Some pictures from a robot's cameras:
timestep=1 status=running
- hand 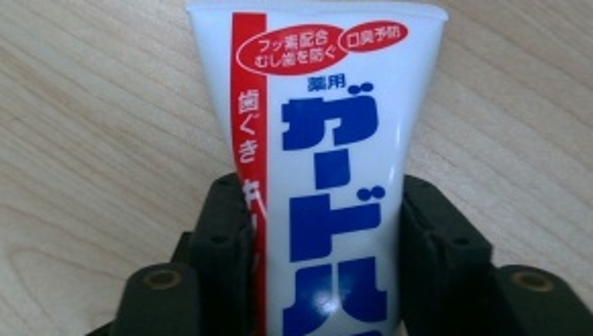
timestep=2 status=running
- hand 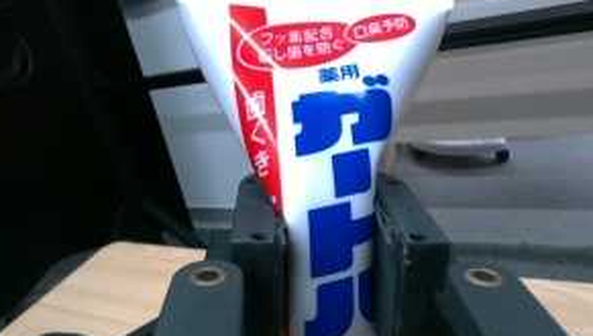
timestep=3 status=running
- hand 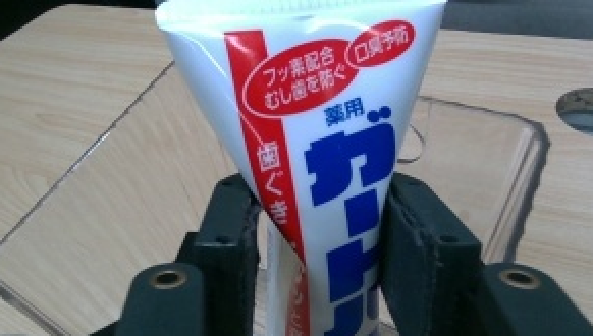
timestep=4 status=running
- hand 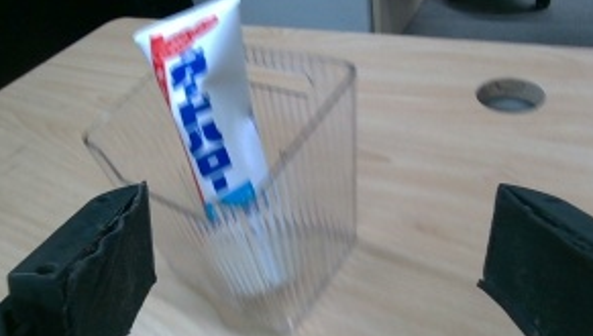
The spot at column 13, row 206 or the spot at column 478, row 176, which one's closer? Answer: spot at column 478, row 176
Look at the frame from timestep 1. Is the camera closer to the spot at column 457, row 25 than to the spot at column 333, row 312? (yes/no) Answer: no
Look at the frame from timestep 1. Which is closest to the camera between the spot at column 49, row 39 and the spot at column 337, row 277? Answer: spot at column 337, row 277
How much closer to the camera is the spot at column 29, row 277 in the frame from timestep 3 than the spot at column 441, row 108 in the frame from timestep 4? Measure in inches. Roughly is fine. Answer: 10
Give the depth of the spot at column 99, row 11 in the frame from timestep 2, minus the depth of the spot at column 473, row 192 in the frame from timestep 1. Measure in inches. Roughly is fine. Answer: 51
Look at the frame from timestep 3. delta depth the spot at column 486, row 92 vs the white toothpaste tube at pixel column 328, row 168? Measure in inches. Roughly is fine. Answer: 8
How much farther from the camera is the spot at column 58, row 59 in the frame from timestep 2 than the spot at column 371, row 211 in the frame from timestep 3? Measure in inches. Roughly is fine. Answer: 50
